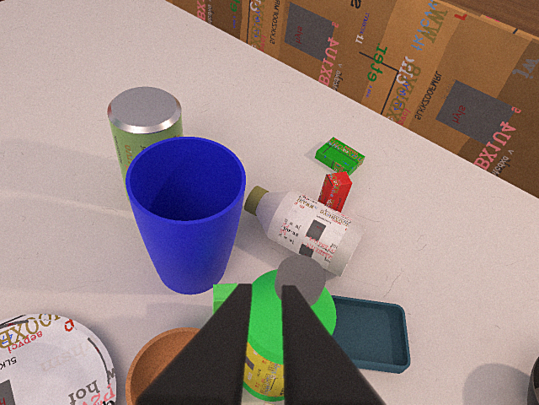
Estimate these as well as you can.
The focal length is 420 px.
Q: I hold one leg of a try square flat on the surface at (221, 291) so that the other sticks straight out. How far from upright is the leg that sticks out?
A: 0°
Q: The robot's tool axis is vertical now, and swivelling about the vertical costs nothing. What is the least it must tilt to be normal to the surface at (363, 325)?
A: 0°
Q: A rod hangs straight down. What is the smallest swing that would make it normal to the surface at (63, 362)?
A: 0°
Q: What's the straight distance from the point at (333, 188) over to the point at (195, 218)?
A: 14.4 centimetres
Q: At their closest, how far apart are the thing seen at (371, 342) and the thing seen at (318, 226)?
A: 1.9 centimetres
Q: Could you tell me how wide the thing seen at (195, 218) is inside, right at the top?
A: 8.5 centimetres
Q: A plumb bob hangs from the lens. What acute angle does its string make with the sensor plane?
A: 50°
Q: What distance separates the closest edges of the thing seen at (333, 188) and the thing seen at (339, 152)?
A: 4.9 centimetres
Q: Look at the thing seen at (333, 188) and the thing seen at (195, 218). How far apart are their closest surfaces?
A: 11.1 centimetres
